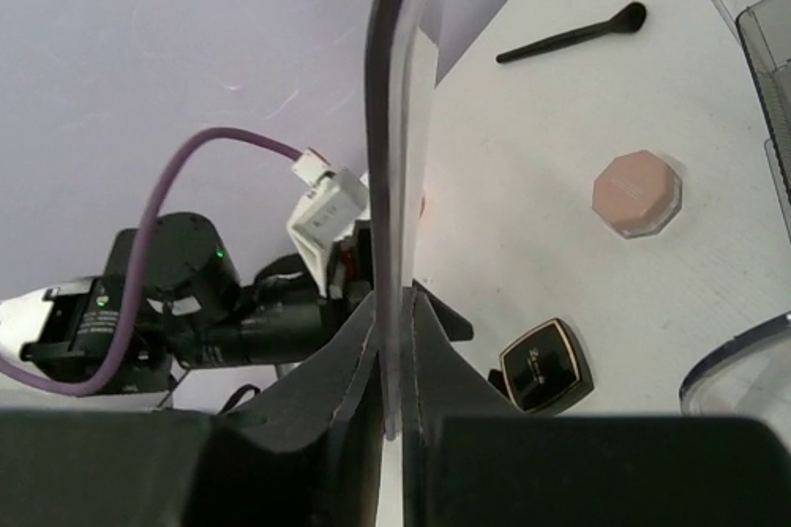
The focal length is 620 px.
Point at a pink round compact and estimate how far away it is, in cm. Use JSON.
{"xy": [638, 194], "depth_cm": 47.8}
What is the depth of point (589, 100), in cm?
60.7
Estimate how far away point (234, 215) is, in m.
0.853
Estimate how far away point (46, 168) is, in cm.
73.3
